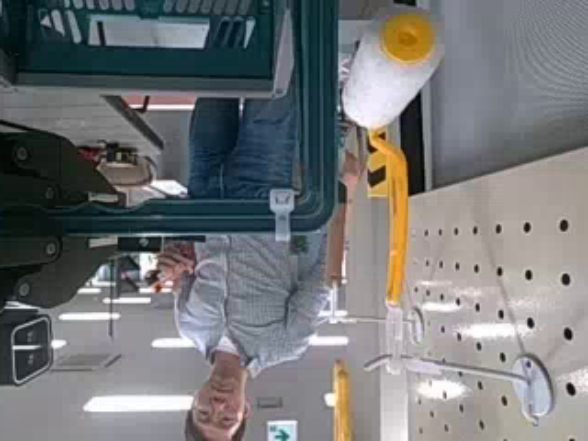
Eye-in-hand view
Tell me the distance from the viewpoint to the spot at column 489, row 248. 28.7cm.
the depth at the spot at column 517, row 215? 25.8cm.
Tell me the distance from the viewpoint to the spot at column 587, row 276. 20.5cm.
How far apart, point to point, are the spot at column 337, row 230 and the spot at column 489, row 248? 15.8cm.
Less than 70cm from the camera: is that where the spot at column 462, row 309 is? Yep.
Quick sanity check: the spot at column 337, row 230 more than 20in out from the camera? Nope.
